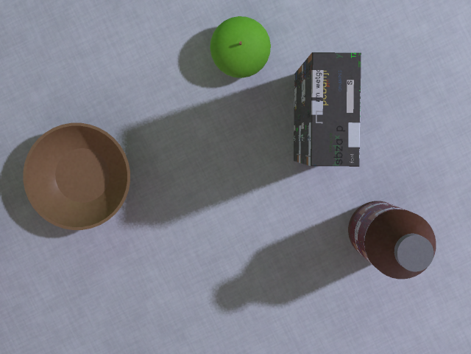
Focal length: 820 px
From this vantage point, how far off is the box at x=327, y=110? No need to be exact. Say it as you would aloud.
sixty-five centimetres
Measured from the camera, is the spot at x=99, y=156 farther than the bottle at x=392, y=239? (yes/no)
yes
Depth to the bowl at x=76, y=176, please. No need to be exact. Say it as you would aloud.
eighty-five centimetres
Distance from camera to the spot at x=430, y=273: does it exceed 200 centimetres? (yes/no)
no
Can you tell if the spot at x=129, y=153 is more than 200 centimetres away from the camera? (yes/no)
no
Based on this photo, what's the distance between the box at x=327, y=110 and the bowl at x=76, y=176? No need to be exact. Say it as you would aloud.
thirty-one centimetres
